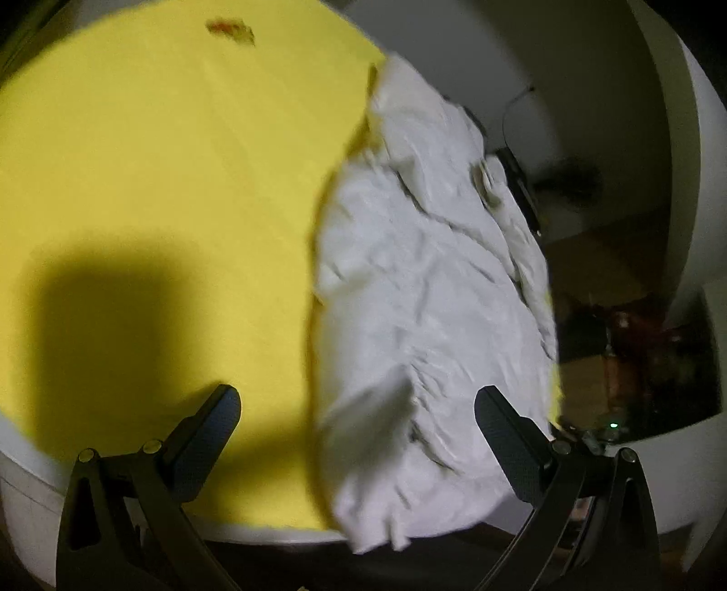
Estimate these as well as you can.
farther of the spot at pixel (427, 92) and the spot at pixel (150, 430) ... The spot at pixel (427, 92).
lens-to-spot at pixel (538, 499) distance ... 5 cm.
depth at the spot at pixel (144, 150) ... 10 cm.
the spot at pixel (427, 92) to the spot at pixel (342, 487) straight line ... 43 cm.
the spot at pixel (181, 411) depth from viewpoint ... 9 cm.
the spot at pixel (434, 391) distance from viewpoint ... 18 cm.
